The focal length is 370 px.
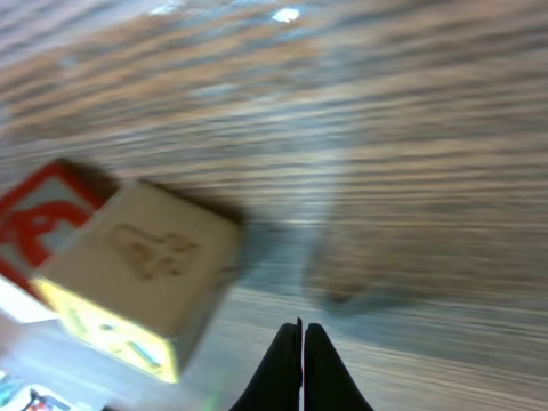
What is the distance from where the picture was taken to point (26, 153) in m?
0.107

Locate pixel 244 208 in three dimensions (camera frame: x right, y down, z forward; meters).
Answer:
(-0.006, 0.001, 0.083)

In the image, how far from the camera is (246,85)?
2.40 inches

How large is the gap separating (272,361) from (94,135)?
6.4cm

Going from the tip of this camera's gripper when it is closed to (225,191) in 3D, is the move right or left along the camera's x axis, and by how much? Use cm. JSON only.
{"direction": "left", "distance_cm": 1.8}

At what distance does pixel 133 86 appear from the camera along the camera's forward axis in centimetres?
7.2

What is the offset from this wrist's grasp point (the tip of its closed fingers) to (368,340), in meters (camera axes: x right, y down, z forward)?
(0.018, 0.002, 0.004)

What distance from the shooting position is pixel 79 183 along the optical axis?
104 mm

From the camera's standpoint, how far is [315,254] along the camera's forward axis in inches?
3.27

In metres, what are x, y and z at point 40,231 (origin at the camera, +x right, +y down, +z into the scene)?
(-0.057, 0.006, 0.094)

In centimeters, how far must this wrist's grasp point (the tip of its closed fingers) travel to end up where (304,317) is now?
1.0

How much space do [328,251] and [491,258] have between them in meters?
0.032

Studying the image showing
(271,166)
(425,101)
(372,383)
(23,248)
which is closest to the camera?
(425,101)

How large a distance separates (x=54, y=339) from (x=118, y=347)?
0.245 m

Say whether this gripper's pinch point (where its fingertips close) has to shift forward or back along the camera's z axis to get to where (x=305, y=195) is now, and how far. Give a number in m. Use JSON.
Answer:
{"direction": "back", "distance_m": 0.023}

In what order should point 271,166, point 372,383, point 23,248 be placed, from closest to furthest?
point 271,166
point 23,248
point 372,383

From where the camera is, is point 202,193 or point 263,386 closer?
point 263,386

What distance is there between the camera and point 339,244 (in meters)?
0.078

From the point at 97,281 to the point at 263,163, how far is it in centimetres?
3.9

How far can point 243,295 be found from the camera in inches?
4.35

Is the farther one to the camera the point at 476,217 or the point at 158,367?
the point at 158,367

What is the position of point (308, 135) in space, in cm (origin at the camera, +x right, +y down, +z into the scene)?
(0.6, -1.2, 6.2)

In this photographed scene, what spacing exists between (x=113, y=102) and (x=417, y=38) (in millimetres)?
60

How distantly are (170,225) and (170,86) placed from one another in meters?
0.031

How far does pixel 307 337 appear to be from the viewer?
83 mm

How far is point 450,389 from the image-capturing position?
0.323 ft

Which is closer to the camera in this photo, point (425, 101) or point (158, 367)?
point (425, 101)
